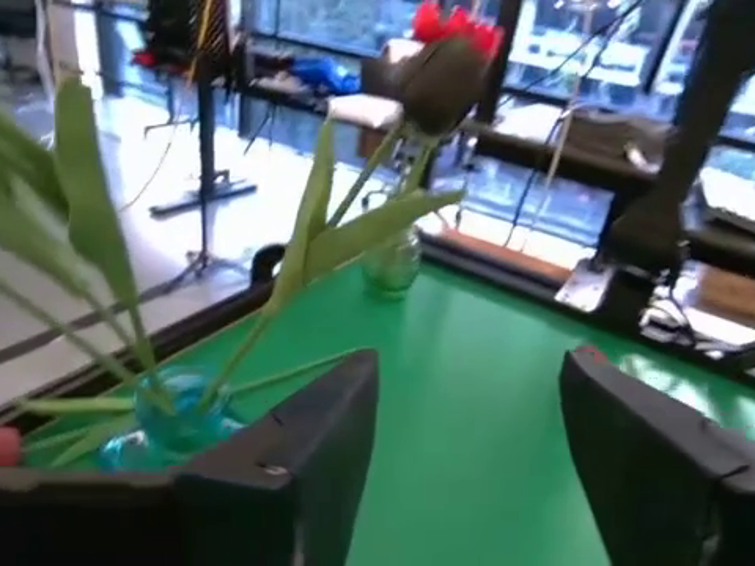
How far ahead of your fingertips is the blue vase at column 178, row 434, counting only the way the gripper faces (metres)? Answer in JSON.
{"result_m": 0.116}
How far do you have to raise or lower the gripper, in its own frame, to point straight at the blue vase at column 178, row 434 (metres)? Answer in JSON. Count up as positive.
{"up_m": -0.100}
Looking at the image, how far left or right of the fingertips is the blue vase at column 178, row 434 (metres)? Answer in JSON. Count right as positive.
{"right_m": -0.133}
